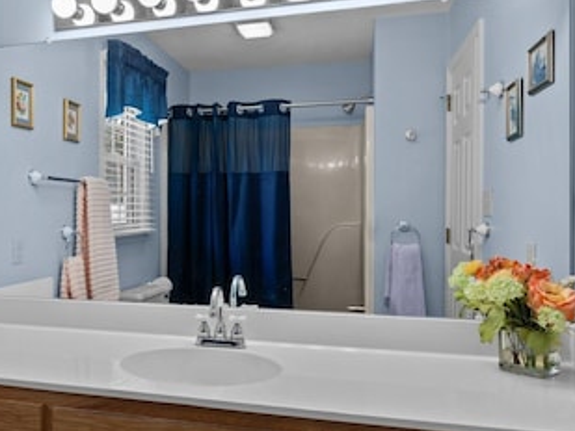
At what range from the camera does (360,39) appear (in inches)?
70.7

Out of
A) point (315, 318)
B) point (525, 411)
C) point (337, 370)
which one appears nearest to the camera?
point (525, 411)

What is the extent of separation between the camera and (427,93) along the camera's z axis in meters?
1.78

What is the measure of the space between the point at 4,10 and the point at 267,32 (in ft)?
3.17

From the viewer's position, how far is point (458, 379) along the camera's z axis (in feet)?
4.80

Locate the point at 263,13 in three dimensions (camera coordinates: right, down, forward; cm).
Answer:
(-8, -62, 180)

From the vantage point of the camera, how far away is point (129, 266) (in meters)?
1.90

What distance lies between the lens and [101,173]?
6.29 ft

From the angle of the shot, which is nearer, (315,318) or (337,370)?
(337,370)

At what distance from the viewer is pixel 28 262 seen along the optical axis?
1.93 m

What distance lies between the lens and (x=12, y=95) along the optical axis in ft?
6.33

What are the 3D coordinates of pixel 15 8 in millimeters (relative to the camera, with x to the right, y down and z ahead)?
(-969, -744, 1935)

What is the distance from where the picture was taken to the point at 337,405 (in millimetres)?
1222

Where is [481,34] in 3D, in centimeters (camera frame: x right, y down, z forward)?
(52, -50, 173)

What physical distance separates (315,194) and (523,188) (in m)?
0.55

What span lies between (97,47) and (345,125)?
86cm

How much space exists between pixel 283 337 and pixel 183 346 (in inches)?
12.4

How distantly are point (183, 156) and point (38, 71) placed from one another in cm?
63

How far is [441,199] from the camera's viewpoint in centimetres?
178

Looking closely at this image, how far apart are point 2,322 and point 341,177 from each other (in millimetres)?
1253

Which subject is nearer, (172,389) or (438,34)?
(172,389)

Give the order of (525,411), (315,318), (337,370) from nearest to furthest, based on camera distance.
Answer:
(525,411) → (337,370) → (315,318)

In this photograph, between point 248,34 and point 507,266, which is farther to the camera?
point 248,34
